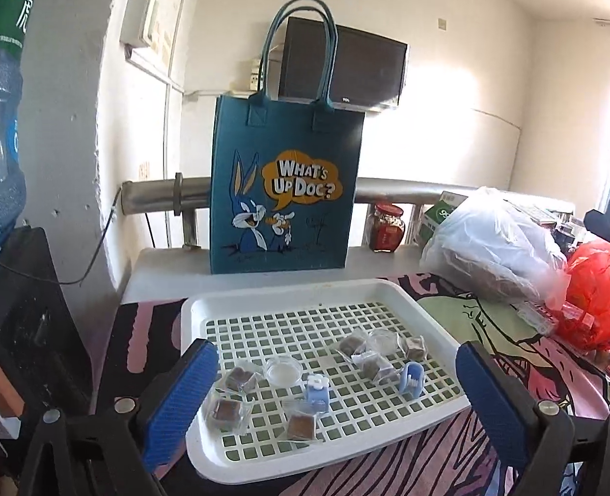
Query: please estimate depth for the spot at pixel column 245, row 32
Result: 125.8 centimeters.
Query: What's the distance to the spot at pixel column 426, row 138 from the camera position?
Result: 180.5 centimeters.
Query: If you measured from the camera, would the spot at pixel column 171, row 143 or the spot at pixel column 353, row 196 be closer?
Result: The spot at pixel column 353, row 196.
